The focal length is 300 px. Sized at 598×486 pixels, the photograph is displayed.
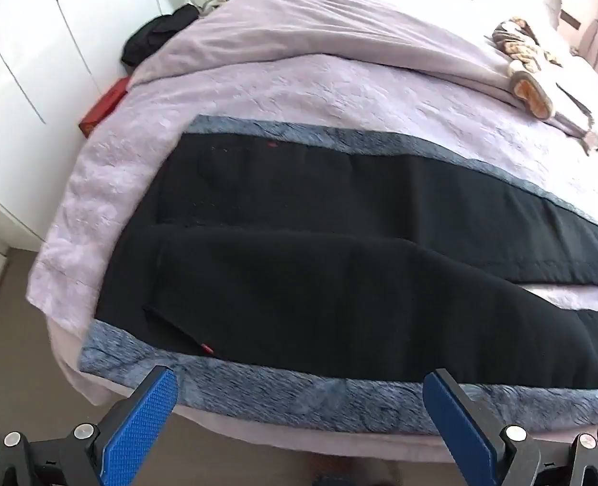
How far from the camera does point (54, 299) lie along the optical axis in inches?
10.13

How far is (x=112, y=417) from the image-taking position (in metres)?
0.063

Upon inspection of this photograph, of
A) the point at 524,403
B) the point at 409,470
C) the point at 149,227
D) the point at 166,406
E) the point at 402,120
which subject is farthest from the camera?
the point at 409,470

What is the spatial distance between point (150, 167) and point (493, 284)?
1.326 feet

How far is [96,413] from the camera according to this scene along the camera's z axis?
69.6 cm

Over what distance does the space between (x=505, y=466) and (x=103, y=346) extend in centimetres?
29.0

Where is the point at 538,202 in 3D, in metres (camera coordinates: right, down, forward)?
(0.331, -0.070, 0.310)

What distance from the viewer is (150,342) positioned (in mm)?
226

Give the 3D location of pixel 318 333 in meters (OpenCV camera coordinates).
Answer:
(0.015, 0.068, 0.218)

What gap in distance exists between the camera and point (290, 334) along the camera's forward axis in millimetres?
220

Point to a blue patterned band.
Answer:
(296,402)

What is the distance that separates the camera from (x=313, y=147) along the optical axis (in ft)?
1.122

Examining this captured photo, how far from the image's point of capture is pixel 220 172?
1.054 feet

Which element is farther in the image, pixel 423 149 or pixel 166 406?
pixel 423 149

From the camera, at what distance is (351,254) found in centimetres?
24.5

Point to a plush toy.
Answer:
(526,67)

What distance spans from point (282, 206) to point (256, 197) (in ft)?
0.099

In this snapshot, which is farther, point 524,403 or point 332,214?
point 332,214

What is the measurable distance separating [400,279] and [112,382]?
0.873ft
